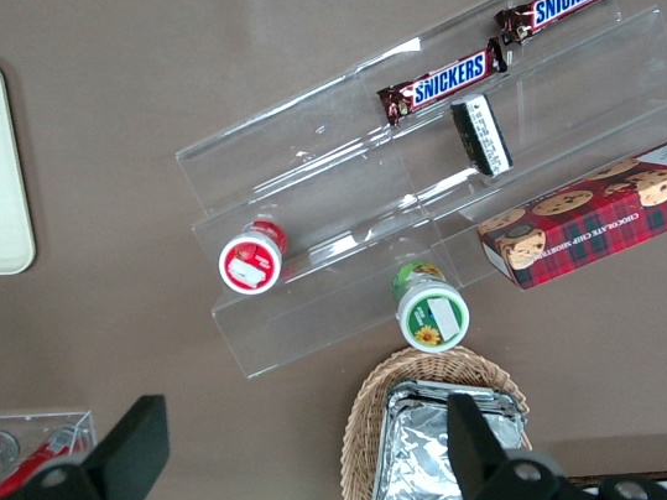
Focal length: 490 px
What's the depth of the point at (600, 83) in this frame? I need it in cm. Its depth is about 53.7 cm.
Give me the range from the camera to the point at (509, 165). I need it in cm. Its depth is about 43.0 cm.
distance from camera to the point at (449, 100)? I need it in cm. The point at (449, 100) sits about 48.2 cm away.
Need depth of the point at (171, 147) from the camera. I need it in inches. 22.3 in, roughly.
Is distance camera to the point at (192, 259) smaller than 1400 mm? yes
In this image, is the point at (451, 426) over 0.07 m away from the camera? yes
